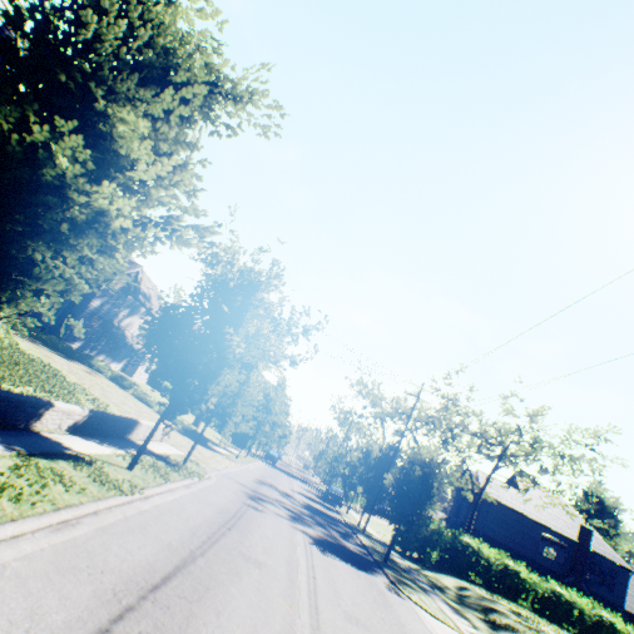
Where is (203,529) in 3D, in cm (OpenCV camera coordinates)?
(-285, 533, 1024)

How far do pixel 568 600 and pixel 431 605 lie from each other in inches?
887

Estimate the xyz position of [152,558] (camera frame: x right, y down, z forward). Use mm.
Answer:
(-2856, 4173, 7068)

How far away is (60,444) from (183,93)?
9.99 m

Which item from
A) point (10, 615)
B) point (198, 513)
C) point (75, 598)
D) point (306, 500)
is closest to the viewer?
point (10, 615)

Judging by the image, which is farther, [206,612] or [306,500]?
[306,500]

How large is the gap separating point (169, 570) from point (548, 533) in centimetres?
4580

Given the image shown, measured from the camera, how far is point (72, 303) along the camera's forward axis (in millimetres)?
31918

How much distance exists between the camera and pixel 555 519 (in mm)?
42199

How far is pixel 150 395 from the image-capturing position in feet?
126

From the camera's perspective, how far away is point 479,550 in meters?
31.1

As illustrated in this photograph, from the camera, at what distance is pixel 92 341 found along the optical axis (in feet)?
115

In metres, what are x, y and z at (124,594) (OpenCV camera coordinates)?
(-2.60, 3.74, 5.52)

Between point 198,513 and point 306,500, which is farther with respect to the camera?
point 306,500

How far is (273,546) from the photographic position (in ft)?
40.0

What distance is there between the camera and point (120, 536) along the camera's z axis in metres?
7.25

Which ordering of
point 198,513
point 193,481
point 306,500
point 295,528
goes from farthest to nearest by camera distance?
point 306,500 > point 295,528 > point 193,481 > point 198,513

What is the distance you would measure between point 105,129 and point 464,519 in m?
46.5

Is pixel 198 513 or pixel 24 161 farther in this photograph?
pixel 198 513

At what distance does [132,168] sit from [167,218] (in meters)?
0.73

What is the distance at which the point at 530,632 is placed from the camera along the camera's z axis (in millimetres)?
19170

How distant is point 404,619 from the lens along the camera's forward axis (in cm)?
1190

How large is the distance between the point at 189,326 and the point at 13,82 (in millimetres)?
9190
